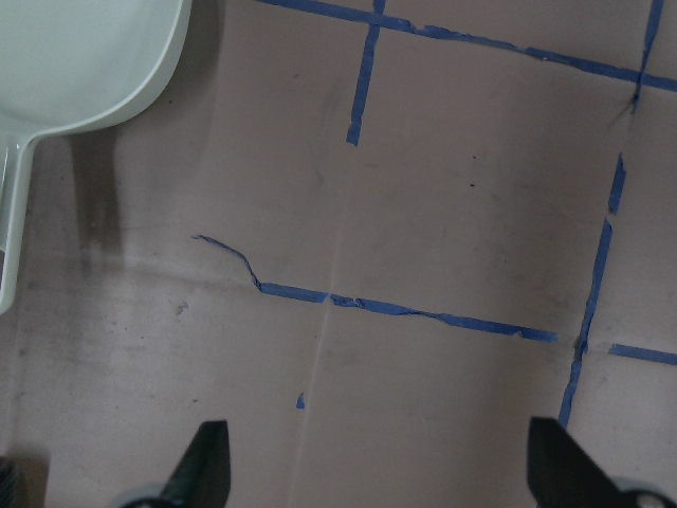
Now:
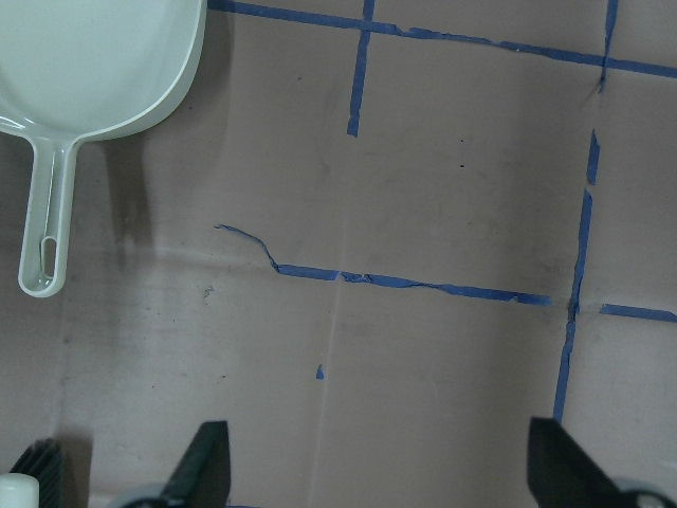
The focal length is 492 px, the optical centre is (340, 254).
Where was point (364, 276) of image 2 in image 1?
[355, 300]
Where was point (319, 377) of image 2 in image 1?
[300, 406]
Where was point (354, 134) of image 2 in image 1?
[354, 143]
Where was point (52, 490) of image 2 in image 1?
out of view
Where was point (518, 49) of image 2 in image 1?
[545, 57]
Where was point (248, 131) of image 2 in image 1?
[234, 132]
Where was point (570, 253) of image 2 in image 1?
[583, 288]
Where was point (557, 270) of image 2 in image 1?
[567, 305]
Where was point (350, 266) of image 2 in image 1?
[341, 288]
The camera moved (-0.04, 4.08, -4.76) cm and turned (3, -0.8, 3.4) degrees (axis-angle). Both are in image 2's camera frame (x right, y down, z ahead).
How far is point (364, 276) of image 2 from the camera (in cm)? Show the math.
In image 1: (355, 300)
Lens distortion: small
With the camera's turn undone = (355, 300) rotated by (-3, 0.8, -3.4) degrees = (365, 325)
Disparity in y = 325 - 276 = 49 px
Pixels from centre = 325 - 254 = 71 px
Depth = (focal length * move down - pixels from centre * move ahead) / disparity = (492 * 4.08 - 71 * (-4.76)) / 49 = (2007.36 - (-337.96)) / 49 = 2345.32 / 49 = 47.9 cm
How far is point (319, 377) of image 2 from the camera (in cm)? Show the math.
In image 1: (300, 406)
Lens distortion: small
With the camera's turn undone = (300, 406) rotated by (-3, 0.8, -3.4) degrees = (316, 436)
Disparity in y = 436 - 377 = 59 px
Pixels from centre = 436 - 254 = 182 px
Depth = (focal length * move down - pixels from centre * move ahead) / disparity = (492 * 4.08 - 182 * (-4.76)) / 59 = (2007.36 - (-866.32)) / 59 = 2873.68 / 59 = 48.7 cm
